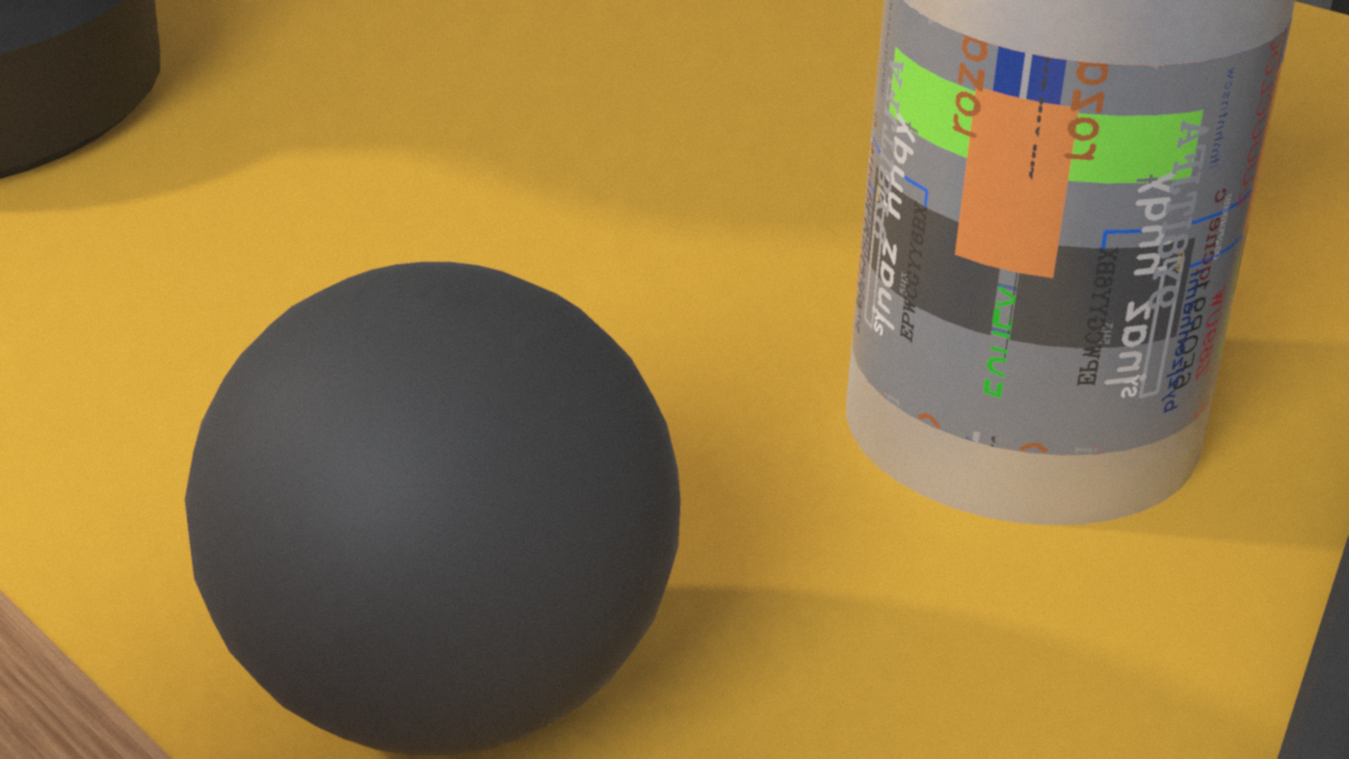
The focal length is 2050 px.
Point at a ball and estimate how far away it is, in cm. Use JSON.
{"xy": [433, 509], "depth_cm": 26.5}
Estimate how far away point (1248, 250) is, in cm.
45.3
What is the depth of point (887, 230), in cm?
35.5
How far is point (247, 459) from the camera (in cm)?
27.3
